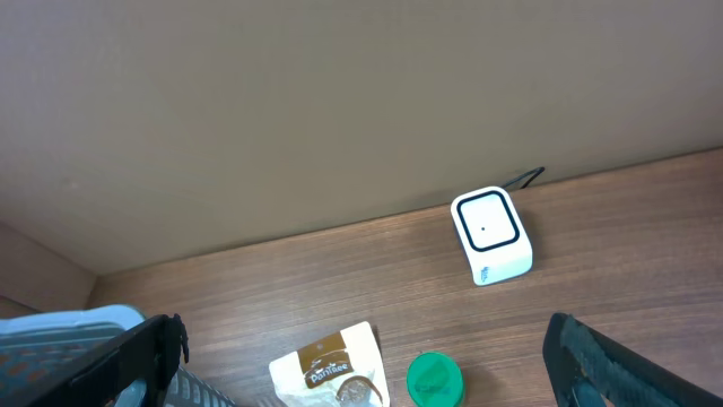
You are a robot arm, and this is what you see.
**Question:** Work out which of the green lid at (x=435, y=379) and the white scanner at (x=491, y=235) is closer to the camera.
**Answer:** the green lid

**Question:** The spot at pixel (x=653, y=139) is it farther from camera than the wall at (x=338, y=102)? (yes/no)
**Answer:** yes

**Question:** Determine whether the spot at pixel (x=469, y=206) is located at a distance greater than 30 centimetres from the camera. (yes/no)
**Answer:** yes

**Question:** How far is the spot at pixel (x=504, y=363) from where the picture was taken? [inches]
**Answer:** 19.3 inches

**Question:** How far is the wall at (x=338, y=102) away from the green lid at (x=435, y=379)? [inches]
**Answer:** 14.7 inches

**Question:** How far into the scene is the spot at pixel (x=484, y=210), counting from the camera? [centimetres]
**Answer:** 54.3 centimetres

